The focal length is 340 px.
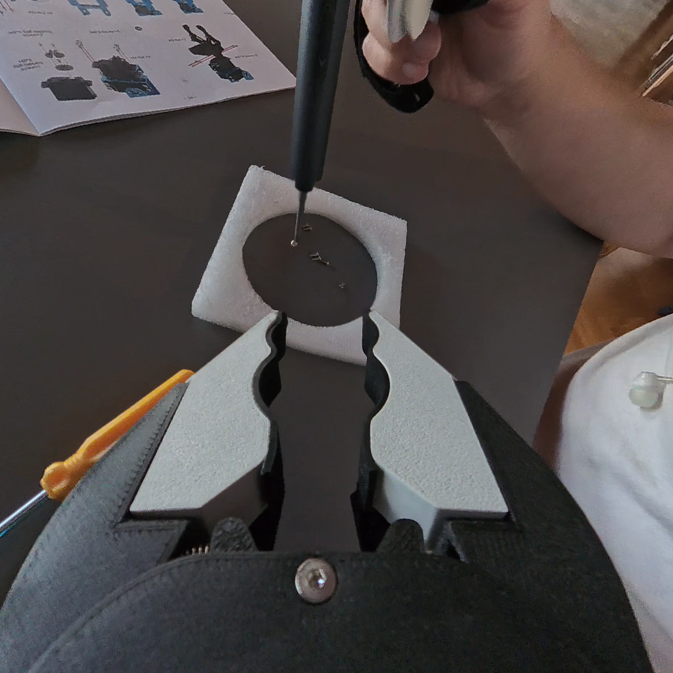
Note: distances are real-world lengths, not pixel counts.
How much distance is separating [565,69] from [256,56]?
24.7cm

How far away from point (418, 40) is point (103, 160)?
19.4 centimetres

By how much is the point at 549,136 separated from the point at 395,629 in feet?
1.020

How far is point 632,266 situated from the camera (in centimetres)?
237.2

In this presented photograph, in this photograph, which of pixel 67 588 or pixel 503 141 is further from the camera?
pixel 503 141

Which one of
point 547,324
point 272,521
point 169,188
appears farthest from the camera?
point 547,324

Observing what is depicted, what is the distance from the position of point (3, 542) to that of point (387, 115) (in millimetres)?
394

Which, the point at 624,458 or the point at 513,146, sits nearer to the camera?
the point at 624,458

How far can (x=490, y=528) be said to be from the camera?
6.1 centimetres

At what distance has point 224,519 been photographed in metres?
0.065

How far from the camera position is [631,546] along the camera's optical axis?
0.169m

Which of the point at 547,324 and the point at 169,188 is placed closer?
the point at 169,188

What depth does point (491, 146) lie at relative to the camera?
0.358 m

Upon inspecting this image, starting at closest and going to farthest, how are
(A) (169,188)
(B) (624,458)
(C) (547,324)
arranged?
(B) (624,458) < (A) (169,188) < (C) (547,324)

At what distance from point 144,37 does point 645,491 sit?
1.504 feet

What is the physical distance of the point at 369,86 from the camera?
1.119 feet

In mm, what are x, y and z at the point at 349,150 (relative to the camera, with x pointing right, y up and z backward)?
(10, 156, -289)

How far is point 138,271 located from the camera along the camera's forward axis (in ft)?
0.613

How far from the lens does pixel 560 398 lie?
0.251 meters

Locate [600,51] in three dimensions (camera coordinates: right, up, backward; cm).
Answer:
(288.3, 312.0, -388.7)

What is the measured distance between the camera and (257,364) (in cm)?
10.0

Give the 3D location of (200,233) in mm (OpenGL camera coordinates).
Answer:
(-85, 64, -210)

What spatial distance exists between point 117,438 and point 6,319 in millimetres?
85
